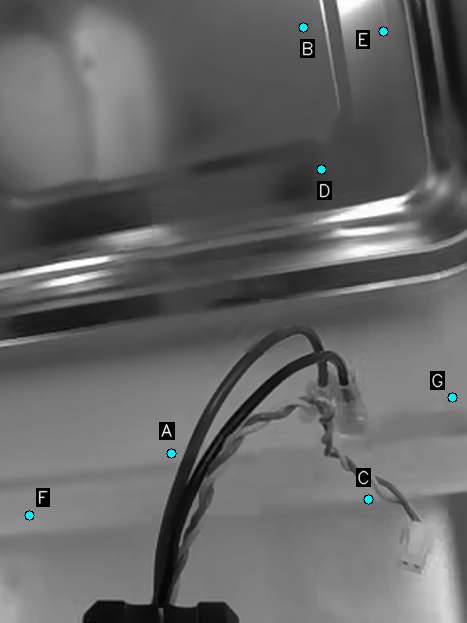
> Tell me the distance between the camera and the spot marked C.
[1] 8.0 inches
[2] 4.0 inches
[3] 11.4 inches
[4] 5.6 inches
1
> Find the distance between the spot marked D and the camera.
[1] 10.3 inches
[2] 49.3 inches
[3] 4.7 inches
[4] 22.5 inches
1
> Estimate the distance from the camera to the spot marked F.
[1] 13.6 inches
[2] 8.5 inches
2
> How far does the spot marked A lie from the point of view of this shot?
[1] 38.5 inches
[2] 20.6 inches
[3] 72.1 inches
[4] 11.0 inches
4
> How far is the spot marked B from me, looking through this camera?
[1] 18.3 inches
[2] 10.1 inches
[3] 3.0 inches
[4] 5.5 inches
2
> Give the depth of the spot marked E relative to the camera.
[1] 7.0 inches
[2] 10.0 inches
2
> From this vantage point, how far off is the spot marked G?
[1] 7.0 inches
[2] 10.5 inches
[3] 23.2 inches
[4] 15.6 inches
2
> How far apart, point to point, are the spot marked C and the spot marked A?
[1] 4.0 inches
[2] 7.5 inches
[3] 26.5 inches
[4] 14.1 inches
1
